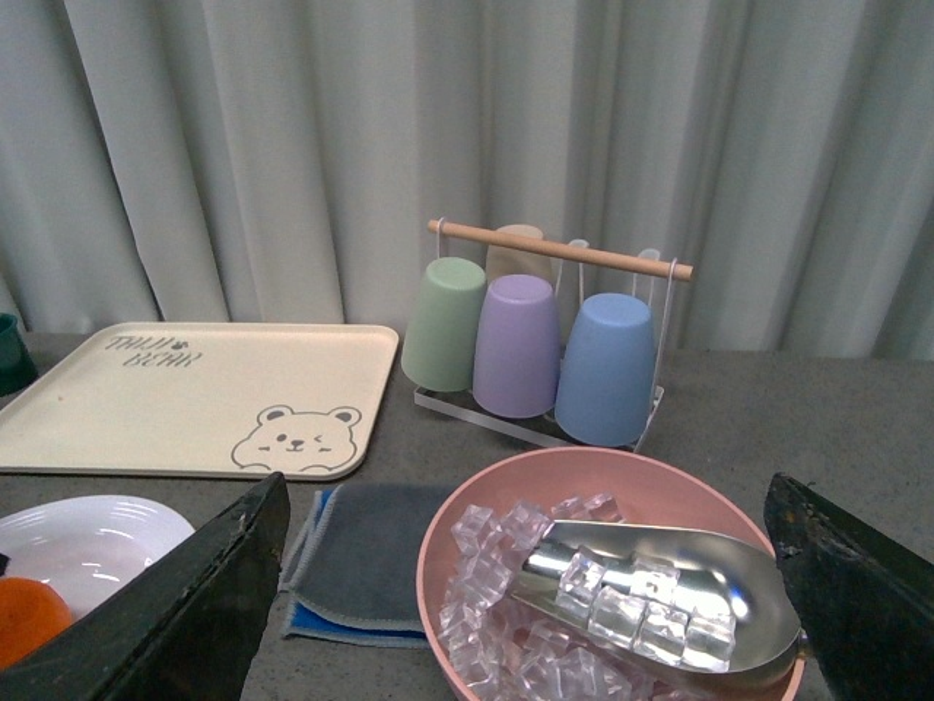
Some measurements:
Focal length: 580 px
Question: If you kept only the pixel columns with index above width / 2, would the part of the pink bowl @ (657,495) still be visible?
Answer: yes

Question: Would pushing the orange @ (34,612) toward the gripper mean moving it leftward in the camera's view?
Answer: no

